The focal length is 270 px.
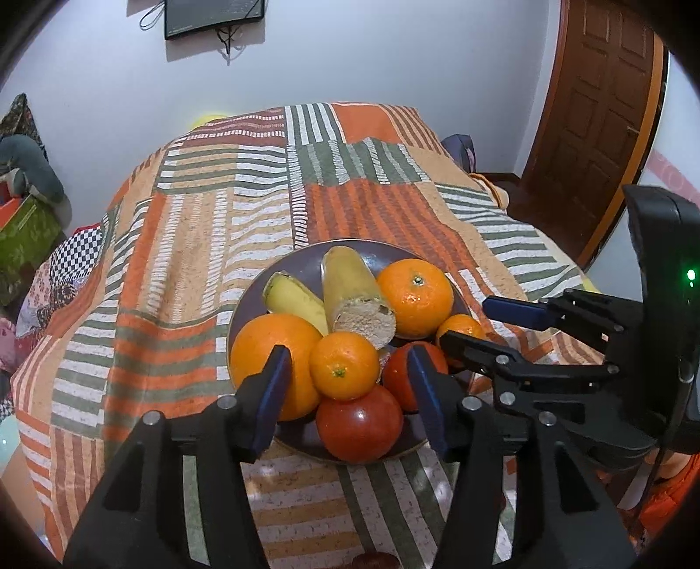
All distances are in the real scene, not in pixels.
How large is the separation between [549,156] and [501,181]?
1.580ft

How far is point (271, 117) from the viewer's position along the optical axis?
43.0 centimetres

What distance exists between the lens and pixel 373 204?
1.085 feet

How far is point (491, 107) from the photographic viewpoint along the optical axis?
1286 millimetres

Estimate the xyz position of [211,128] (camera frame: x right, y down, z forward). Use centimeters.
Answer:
(-24.7, -27.3, 37.5)

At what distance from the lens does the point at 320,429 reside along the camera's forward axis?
132mm

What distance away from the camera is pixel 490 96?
1221mm

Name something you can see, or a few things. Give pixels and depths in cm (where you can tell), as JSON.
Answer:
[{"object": "white wall", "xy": [394, 57], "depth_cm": 93.3}, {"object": "tomato", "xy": [360, 423], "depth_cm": 12.4}, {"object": "wooden door", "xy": [600, 114]}]

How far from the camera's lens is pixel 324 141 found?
0.409m

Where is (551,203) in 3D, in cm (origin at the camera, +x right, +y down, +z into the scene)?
(150.6, -59.1, 153.9)

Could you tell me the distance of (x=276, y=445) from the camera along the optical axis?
0.152 metres

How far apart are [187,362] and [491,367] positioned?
220 millimetres

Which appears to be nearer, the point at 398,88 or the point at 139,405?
the point at 139,405

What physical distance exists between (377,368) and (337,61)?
4.159 ft

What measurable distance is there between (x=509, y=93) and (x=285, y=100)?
1.446m

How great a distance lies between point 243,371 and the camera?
0.446 feet

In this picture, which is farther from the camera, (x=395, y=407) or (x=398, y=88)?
(x=398, y=88)

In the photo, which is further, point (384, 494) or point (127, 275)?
point (127, 275)
